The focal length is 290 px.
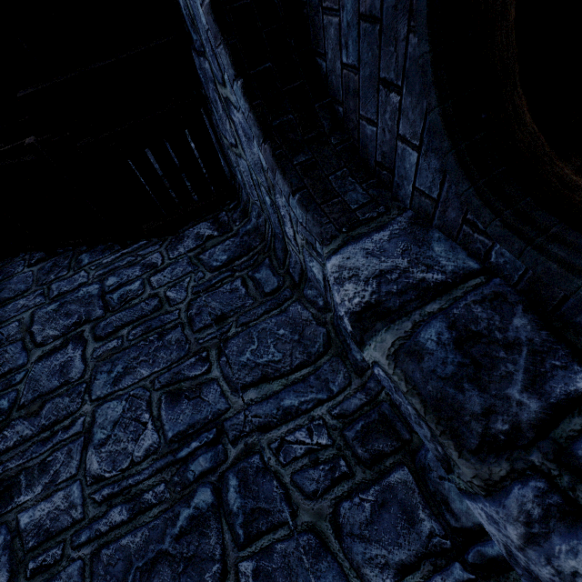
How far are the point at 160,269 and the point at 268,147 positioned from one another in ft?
9.95

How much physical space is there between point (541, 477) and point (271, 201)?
2.86 metres

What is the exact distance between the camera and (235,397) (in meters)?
3.03

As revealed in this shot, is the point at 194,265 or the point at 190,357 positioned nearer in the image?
the point at 190,357

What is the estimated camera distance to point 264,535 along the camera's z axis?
233 cm

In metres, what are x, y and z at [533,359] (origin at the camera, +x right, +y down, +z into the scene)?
(1.03, 0.29, 1.23)

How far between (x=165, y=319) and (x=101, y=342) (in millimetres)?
883

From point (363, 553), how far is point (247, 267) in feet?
10.4

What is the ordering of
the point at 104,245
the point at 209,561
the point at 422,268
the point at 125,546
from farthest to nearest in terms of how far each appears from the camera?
1. the point at 104,245
2. the point at 125,546
3. the point at 209,561
4. the point at 422,268

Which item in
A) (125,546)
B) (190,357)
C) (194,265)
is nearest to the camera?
(125,546)

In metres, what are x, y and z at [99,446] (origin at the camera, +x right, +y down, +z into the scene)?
(-1.97, 1.60, 3.00)

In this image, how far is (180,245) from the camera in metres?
4.63

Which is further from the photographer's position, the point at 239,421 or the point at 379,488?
the point at 239,421

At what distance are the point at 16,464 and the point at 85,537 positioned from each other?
4.04 ft

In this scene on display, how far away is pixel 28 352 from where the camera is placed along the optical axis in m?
3.92

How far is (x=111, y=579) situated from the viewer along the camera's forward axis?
2352 mm

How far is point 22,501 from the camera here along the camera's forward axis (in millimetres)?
2828

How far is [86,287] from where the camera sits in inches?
175

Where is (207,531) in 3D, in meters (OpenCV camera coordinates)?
(-0.69, 2.00, 2.42)

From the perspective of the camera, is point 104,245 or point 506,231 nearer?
point 506,231

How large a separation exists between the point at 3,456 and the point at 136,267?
2.64 metres

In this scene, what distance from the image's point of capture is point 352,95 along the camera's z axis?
186 centimetres

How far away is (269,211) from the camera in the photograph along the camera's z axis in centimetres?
346
